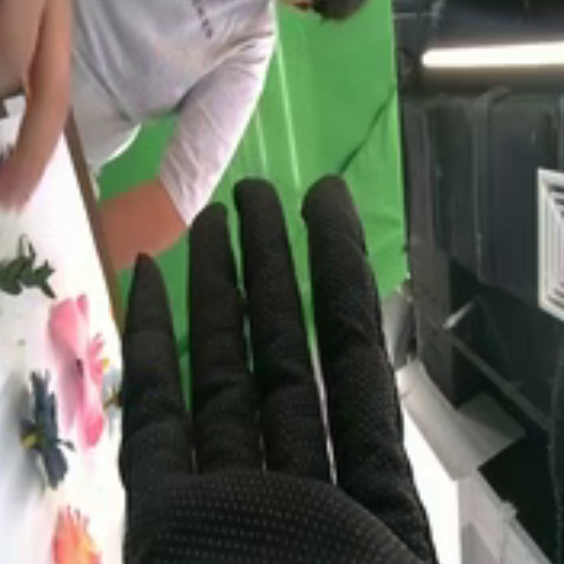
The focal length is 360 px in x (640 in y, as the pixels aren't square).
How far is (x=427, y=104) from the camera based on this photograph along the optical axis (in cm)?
286.3

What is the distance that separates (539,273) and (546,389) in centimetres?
74.2

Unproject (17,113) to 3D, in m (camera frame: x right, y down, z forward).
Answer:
(-0.229, -0.082, 0.300)

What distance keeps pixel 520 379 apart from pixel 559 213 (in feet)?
3.48

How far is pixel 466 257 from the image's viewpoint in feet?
8.77

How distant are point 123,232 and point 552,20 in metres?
2.20

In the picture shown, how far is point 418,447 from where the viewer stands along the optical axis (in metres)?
3.54

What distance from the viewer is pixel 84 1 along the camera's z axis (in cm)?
62.6

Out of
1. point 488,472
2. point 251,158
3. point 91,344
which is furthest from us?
point 488,472

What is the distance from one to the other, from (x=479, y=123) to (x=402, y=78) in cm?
86.5

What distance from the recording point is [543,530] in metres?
2.64

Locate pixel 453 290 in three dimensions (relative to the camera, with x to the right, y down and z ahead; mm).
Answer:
(1524, 44, 3322)

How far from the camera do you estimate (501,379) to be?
9.332ft

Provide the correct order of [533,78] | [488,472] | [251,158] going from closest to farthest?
1. [251,158]
2. [533,78]
3. [488,472]

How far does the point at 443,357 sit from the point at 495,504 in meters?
0.99

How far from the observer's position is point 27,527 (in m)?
0.20

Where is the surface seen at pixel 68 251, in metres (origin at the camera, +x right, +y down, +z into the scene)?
(-0.213, -0.017, 0.348)

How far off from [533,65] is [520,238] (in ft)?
1.78

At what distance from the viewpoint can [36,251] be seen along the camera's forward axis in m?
0.28

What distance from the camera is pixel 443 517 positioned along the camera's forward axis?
322.5cm

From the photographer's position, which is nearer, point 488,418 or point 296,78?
point 296,78

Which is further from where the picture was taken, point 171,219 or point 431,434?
point 431,434
